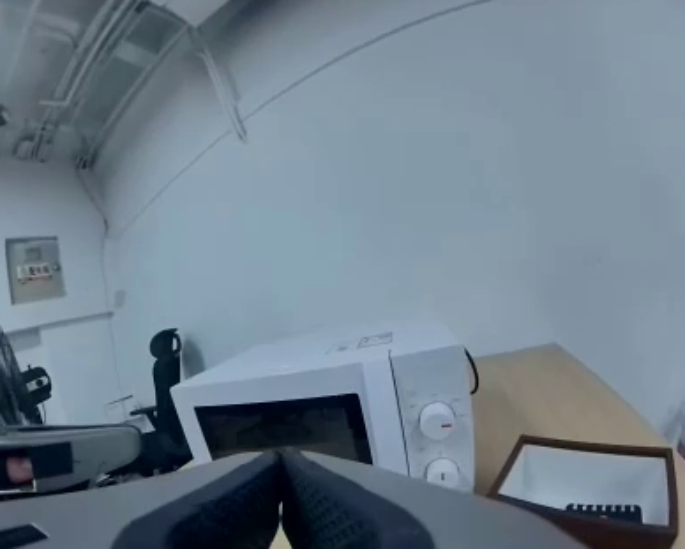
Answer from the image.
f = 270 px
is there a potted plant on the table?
no, there isn't
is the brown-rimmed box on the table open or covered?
open at the top
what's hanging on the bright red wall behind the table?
the wall behind the table isn't red, it's a plain pale bluish white.
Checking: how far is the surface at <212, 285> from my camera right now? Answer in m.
1.51 meters
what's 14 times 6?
84
